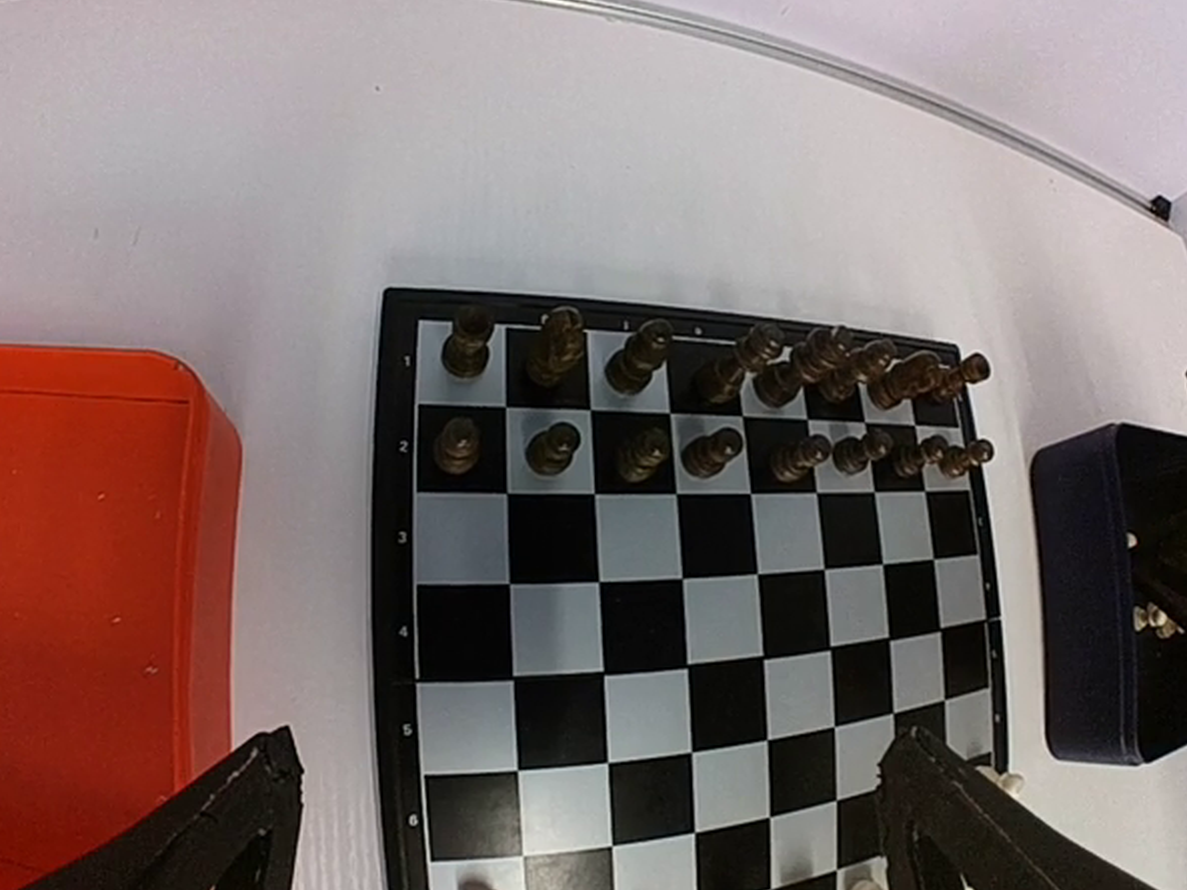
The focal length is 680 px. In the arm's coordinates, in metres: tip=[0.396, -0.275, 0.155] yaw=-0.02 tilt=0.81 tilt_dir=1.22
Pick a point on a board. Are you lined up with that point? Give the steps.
Board: pixel (647, 685)
Spot straight below the gripper: (464, 706)
Error right in the image ≈ 0.064 m
Error up in the image ≈ 0.007 m
Image right, in the arm's axes = (cos(yaw), sin(yaw)) = (cos(-0.02), sin(-0.02)) = (1.000, -0.020)
Image up, in the arm's axes = (-sin(yaw), cos(yaw)) = (0.020, 1.000)
Move = error right · image right + error up · image up = 0.064 · (1.000, -0.020) + 0.007 · (0.020, 1.000) = (0.064, 0.006) m
Goal = tip + move = (0.396, -0.275) + (0.064, 0.006) = (0.460, -0.269) m
Distance to move = √(0.064² + 0.006²) = 0.064 m
Lined up (within 0.02 m)? 0.064 ≥ 0.02, so no
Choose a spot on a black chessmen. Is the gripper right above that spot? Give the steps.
Black chessmen: pixel (631, 369)
Spot straight below the gripper: (464, 706)
Error right in the image ≈ 0.052 m
Error up in the image ≈ 0.118 m
Image right, in the arm's axes = (cos(yaw), sin(yaw)) = (cos(-0.02), sin(-0.02)) = (1.000, -0.020)
Image up, in the arm's axes = (-sin(yaw), cos(yaw)) = (0.020, 1.000)
Move = error right · image right + error up · image up = 0.052 · (1.000, -0.020) + 0.118 · (0.020, 1.000) = (0.054, 0.117) m
Goal = tip + move = (0.396, -0.275) + (0.054, 0.117) = (0.450, -0.158) m
Distance to move = √(0.054² + 0.117²) = 0.129 m
Lined up (within 0.02 m)? 0.129 ≥ 0.02, so no
